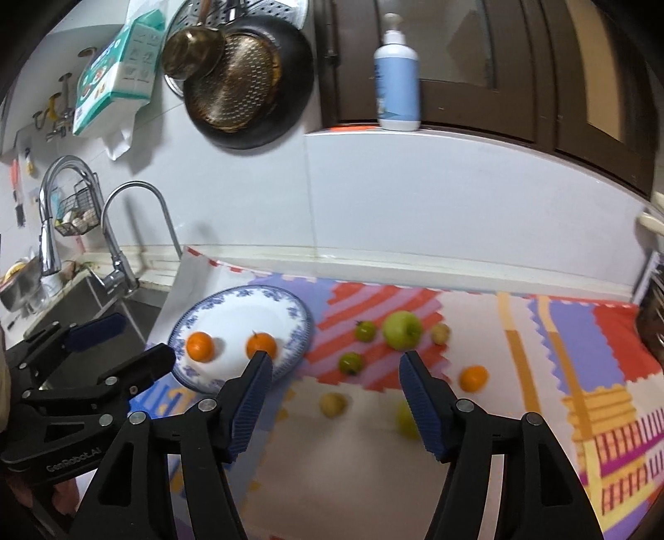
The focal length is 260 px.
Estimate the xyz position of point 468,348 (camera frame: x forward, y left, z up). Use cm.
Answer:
(30.2, -17.7, -8.3)

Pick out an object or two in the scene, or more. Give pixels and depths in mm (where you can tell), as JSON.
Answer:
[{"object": "wire basket", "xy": [79, 208]}, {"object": "black pan", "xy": [247, 84], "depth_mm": 244}, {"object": "teal box", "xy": [114, 71]}, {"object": "pump bottle", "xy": [396, 71], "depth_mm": 238}, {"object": "loose orange", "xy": [473, 378], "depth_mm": 237}, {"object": "plate", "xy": [291, 310], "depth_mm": 375}]

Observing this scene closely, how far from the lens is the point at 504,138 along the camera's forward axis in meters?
0.292

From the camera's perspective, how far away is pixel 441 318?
1.153 ft

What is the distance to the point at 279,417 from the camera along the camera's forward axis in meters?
0.243

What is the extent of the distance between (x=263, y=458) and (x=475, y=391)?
23.5 centimetres

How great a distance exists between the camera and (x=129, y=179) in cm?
42.5

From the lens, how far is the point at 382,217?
1.206 feet

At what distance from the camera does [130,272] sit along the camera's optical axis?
0.490 m

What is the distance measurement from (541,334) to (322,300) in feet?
1.183

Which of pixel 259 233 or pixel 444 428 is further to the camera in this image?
pixel 259 233

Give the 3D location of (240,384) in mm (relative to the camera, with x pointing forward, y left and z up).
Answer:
(85, 35, -37)

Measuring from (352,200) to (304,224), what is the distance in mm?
92

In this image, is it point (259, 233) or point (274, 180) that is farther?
point (259, 233)

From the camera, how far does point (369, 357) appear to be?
0.307 metres

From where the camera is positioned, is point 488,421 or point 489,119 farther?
point 489,119

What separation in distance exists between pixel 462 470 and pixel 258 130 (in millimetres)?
390

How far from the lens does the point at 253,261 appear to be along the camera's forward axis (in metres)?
0.455
